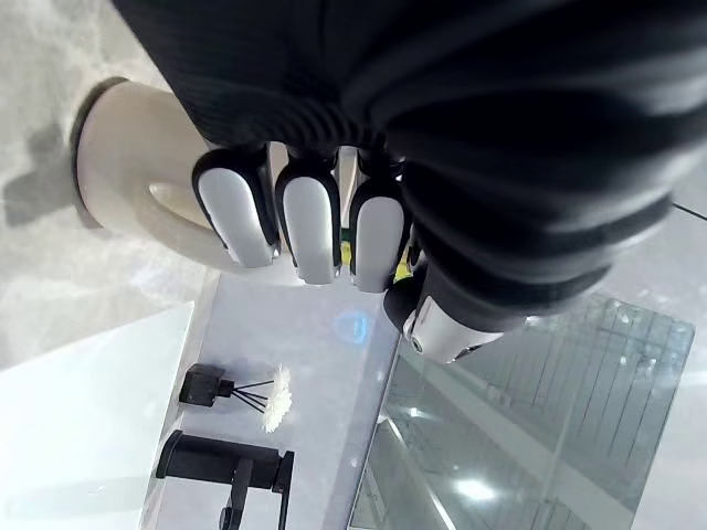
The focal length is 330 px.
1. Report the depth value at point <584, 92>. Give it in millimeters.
about 45 millimeters
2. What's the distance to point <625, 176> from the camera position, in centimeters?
about 4.9 centimeters
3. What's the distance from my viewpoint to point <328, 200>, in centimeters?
about 9.0 centimeters
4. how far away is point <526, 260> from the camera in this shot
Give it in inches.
about 2.5 inches
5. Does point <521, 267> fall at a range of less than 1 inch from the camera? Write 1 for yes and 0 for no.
0
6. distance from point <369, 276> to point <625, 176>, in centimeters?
about 7.3 centimeters
